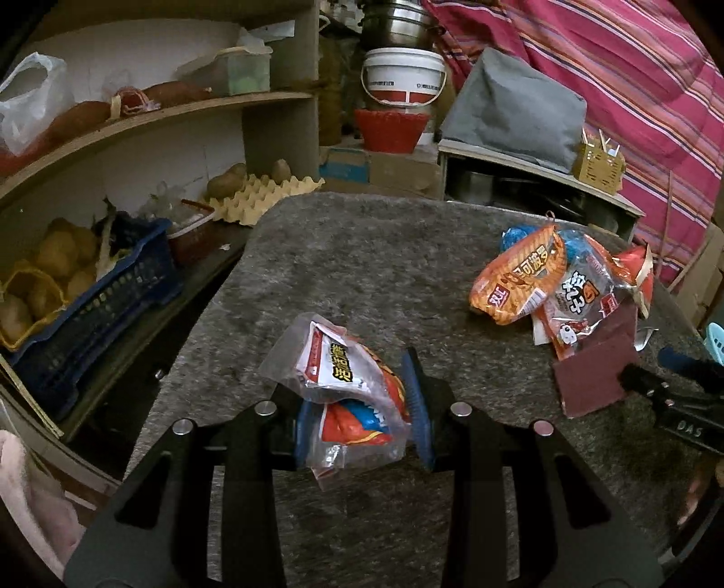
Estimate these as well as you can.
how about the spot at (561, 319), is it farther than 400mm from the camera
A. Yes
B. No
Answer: B.
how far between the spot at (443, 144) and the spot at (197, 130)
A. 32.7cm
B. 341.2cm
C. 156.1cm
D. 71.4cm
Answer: D.
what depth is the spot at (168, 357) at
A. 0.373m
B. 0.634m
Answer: A.
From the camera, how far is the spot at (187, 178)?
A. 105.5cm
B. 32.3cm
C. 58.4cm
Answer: C.
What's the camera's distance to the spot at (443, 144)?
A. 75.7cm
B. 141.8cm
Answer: A.
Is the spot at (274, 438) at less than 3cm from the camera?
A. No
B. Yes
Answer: A.
